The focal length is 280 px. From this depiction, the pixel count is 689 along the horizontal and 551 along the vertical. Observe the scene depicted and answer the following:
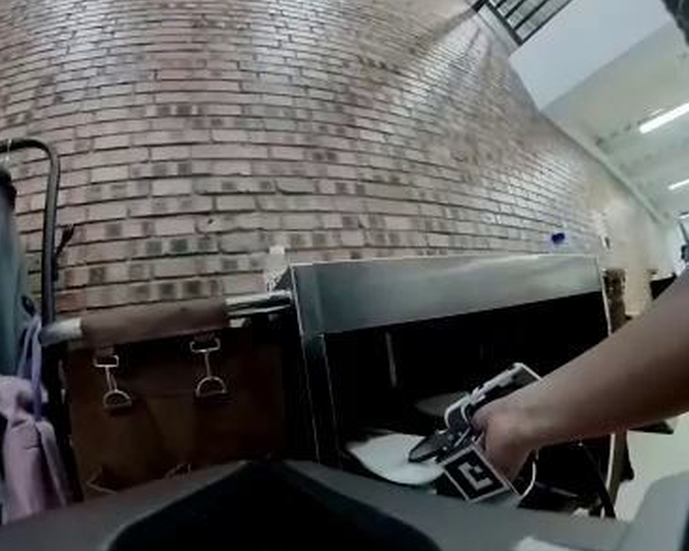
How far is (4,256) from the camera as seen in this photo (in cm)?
32.5

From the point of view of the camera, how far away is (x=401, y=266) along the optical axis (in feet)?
1.144

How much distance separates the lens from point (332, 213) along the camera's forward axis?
90.3 centimetres

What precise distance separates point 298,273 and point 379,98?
1.187 metres

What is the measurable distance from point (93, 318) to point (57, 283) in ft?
1.812

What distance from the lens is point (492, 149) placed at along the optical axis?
1506mm

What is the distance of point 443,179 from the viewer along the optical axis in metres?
1.209

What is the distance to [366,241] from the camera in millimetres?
933

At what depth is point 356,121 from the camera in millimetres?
1075

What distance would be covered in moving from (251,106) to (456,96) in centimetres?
119.2

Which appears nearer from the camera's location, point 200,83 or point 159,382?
point 159,382

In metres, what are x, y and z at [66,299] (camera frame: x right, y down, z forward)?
(-0.678, 0.034, 0.490)

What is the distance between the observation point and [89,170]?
23.24 inches

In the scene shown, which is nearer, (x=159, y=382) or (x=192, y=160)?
(x=159, y=382)

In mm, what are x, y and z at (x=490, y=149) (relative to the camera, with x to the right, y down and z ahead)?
(792, -676, 1495)

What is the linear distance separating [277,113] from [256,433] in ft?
3.251

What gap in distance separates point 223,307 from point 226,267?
1.599ft

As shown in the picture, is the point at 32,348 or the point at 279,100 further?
the point at 279,100

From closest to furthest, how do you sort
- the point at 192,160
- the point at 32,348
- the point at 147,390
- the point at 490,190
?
the point at 147,390
the point at 32,348
the point at 192,160
the point at 490,190

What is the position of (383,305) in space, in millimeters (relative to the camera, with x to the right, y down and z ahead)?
(44, 33, 326)

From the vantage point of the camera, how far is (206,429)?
0.243 meters

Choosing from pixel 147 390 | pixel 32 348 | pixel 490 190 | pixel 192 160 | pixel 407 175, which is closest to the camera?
pixel 147 390

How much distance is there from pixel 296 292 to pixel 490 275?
0.943 feet
